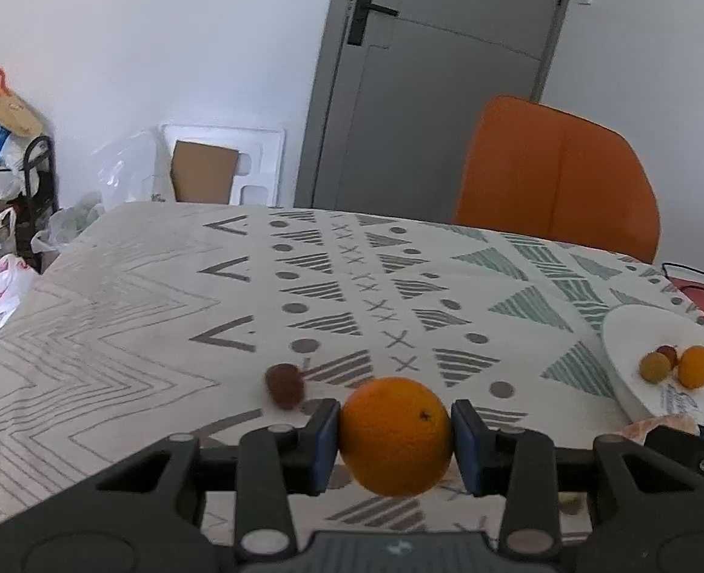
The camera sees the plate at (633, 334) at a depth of 33.4 centimetres.
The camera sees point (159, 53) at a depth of 134.6 centimetres.
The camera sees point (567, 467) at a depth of 8.7 centimetres.
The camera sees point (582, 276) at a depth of 46.3 centimetres.
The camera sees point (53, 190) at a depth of 149.4 centimetres.
